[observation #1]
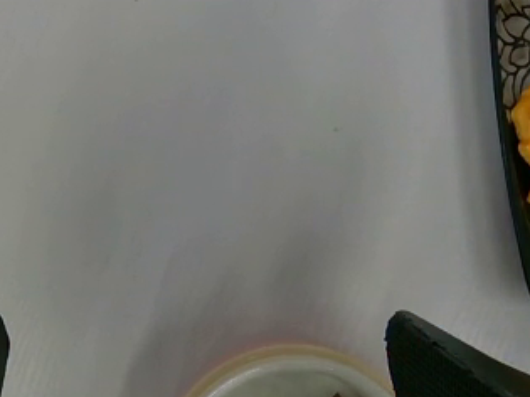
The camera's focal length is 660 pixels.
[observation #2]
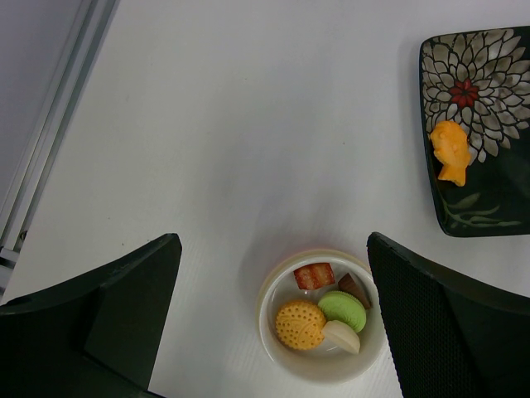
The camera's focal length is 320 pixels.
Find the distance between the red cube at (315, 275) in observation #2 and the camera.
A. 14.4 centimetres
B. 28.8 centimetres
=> B
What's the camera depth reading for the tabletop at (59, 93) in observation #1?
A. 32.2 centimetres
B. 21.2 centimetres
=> A
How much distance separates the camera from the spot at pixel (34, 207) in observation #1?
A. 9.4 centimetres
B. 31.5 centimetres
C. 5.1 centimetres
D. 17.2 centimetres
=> B
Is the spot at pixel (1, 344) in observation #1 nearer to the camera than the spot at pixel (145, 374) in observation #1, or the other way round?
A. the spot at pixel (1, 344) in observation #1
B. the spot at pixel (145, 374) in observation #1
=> A
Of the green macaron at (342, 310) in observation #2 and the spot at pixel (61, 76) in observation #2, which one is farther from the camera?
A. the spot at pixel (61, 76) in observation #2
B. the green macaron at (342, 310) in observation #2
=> A
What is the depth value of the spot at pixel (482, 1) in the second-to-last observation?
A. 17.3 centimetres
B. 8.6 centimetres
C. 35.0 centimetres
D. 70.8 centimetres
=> C
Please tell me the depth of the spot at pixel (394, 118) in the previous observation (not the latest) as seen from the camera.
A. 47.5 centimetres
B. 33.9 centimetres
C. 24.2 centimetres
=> B
